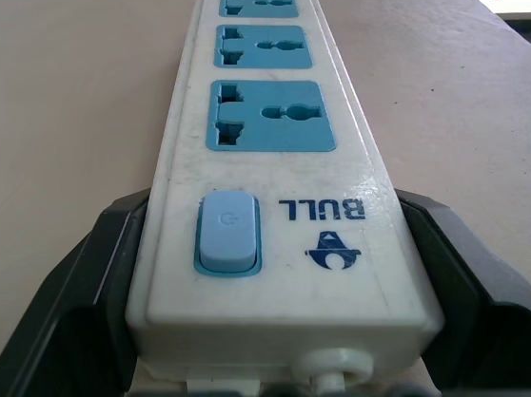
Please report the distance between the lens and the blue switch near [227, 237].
72 millimetres
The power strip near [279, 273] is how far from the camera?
70 millimetres
